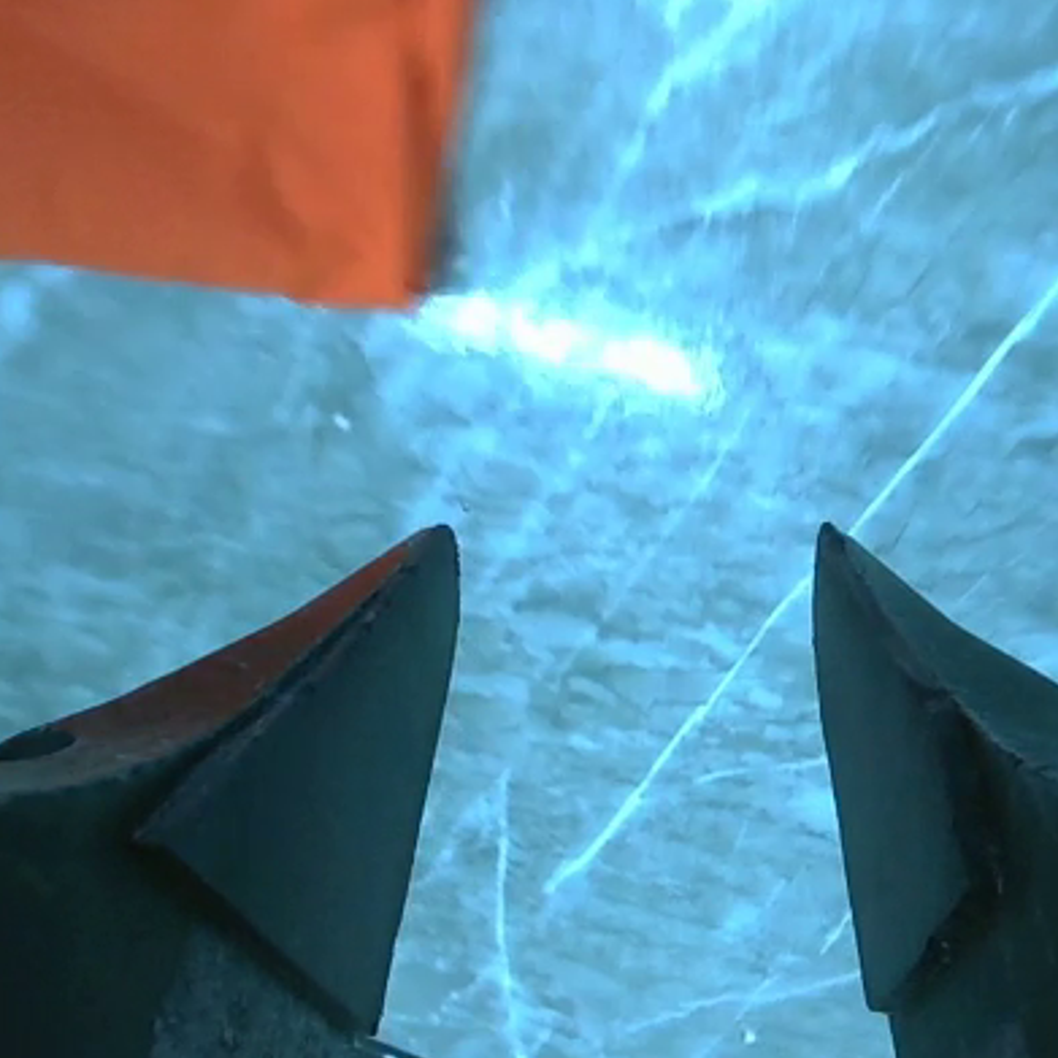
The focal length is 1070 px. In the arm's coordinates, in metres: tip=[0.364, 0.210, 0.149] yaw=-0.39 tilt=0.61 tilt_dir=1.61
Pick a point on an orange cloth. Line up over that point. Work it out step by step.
Orange cloth: at (115, 23)
Where the gripper would land: (802, 328)
Offset right in the image ≈ -0.164 m
Offset up in the image ≈ 0.074 m
Image right, in the arm's axes = (cos(yaw), sin(yaw)) = (cos(-0.39), sin(-0.39)) = (0.925, -0.380)
Image up, in the arm's axes = (-sin(yaw), cos(yaw)) = (0.380, 0.925)
Move = offset right × image right + offset up × image up = -0.164 × (0.925, -0.380) + 0.074 × (0.380, 0.925) = (-0.124, 0.131) m
Target = tip + move = (0.364, 0.210) + (-0.124, 0.131) = (0.240, 0.341) m
Distance to move = √((-0.124)² + 0.131²) = 0.180 m
Lined up to begin with (within 0.02 m)? 0.180 ≥ 0.02, so no
